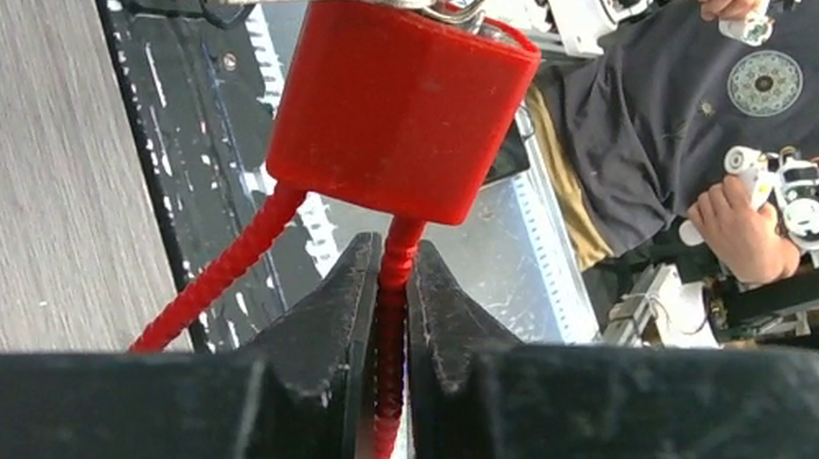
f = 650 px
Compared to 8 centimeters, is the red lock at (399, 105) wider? nope
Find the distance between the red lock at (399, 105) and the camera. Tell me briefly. About 9.5 centimeters.
